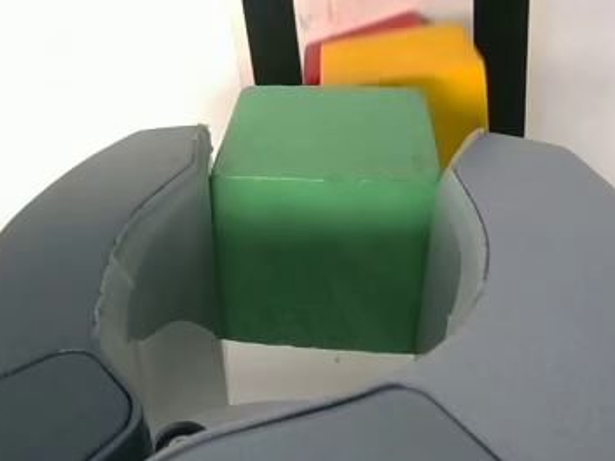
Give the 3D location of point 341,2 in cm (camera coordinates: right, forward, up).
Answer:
(1.2, 24.1, 8.0)

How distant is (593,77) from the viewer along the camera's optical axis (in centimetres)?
25.4

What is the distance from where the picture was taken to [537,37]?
0.811ft

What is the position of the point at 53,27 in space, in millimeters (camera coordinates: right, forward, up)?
(-96, 245, 78)

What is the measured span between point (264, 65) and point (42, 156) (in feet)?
0.337

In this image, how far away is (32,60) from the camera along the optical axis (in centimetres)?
25.2

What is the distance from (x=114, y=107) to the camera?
0.263 meters

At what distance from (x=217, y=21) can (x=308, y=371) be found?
0.168 metres

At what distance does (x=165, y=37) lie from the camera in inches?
9.74

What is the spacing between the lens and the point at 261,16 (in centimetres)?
24.3

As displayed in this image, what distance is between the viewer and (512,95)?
0.258m

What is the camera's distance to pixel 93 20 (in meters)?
0.244

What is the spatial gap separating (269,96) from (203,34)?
11.8cm

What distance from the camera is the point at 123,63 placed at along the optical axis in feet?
0.830

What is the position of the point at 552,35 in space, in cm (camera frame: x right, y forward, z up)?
(8.4, 24.7, 6.8)
